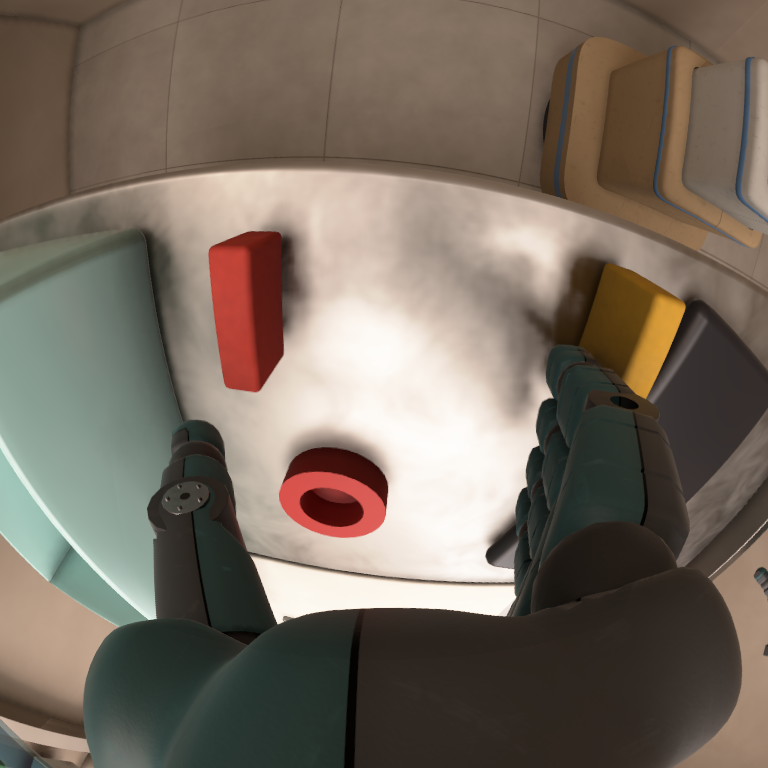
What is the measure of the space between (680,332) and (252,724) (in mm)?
239

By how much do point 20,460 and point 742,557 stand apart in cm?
253.7

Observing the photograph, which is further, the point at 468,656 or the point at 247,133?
the point at 247,133

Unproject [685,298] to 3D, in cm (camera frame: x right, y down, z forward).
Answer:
(18.7, -5.3, 15.7)

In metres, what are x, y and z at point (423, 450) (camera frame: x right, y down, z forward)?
(0.027, 0.045, 0.236)

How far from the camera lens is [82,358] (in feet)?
0.421

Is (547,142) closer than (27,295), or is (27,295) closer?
(27,295)

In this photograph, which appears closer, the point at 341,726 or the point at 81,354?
the point at 341,726

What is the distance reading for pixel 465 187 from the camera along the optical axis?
145 millimetres

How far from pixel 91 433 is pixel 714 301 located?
37.9 centimetres

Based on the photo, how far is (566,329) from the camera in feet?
0.588

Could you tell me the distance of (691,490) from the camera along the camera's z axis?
21.7cm

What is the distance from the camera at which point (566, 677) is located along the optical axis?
22 mm

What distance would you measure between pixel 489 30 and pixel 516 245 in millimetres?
1009

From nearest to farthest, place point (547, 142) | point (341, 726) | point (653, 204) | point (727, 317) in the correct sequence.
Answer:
1. point (341, 726)
2. point (727, 317)
3. point (653, 204)
4. point (547, 142)

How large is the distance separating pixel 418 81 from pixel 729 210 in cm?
80.2

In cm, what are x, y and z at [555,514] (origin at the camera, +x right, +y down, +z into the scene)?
(3.5, 2.7, 6.2)

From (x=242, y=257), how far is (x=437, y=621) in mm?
133

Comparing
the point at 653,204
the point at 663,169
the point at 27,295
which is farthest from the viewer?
the point at 653,204

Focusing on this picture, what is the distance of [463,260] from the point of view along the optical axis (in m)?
0.166

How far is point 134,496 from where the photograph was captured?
176 millimetres

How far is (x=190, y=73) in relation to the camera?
0.664m

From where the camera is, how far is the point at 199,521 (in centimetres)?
9.4
